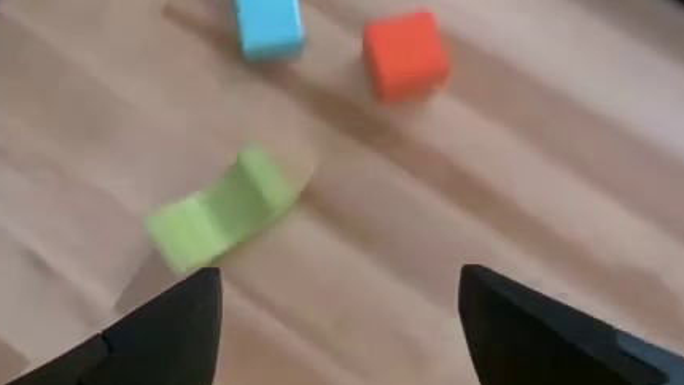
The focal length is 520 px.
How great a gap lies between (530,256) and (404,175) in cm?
6.9

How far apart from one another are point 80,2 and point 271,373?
21.3cm

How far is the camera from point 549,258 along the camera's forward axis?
0.814 feet

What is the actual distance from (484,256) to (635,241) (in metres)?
0.069

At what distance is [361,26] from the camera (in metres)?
0.259

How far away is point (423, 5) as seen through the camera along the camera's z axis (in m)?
0.261

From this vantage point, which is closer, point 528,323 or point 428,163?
point 528,323

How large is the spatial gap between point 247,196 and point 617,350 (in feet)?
0.583

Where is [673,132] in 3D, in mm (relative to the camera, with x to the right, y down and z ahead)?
(155, -28, 255)

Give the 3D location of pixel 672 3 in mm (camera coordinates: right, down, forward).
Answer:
(158, -91, 262)

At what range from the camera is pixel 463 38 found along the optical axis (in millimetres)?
259

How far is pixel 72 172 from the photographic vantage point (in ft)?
0.819

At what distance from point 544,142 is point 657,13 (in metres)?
0.084

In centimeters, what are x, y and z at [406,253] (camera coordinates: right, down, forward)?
(3.0, 2.9, 24.8)

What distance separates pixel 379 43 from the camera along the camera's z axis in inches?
8.98

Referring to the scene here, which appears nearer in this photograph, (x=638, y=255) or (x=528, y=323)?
(x=528, y=323)

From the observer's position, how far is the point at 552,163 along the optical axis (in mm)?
253

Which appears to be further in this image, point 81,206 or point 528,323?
point 81,206

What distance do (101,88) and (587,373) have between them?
9.98 inches

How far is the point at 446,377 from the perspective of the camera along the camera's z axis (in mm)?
242

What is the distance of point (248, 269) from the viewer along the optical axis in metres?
0.246
